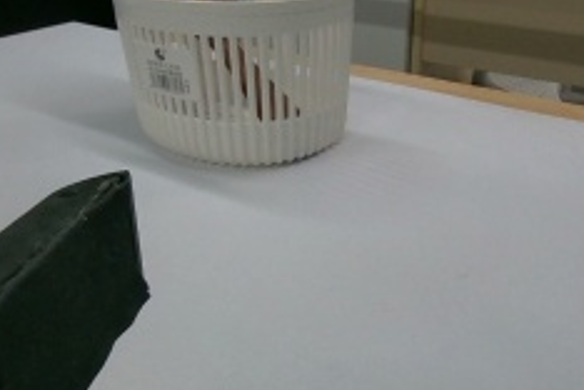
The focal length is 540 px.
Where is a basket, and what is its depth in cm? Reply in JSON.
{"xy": [238, 63], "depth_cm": 30.0}
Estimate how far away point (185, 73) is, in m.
0.31
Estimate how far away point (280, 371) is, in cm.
19.3
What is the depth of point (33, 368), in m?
0.06
